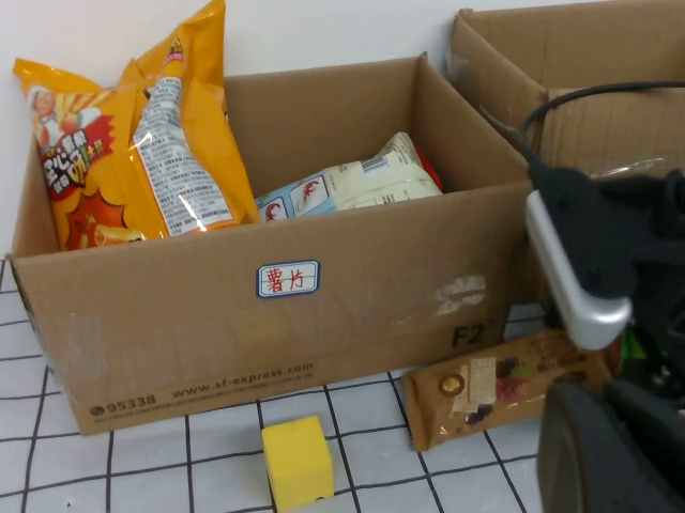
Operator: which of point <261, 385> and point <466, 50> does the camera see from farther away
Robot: Point <466, 50>
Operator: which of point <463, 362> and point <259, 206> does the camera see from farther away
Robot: Point <259, 206>
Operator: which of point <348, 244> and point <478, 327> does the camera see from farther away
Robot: Point <478, 327>
